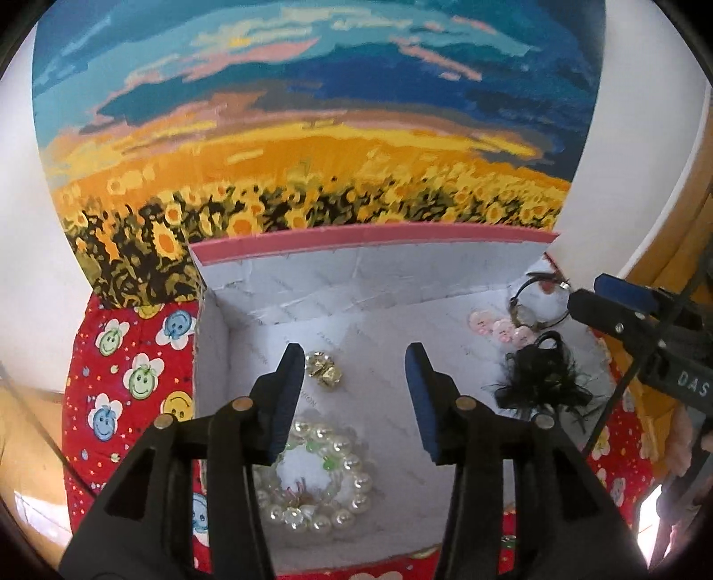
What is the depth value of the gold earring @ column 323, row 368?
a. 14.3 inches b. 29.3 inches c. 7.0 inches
c.

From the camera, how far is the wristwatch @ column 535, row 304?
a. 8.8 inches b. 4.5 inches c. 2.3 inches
a.

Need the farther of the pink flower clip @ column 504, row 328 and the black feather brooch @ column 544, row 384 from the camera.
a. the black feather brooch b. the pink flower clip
b.

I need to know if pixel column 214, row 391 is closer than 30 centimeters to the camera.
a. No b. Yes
b.

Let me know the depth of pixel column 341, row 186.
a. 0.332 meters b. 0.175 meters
b.

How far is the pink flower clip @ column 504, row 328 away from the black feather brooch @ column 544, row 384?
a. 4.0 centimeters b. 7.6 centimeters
b.

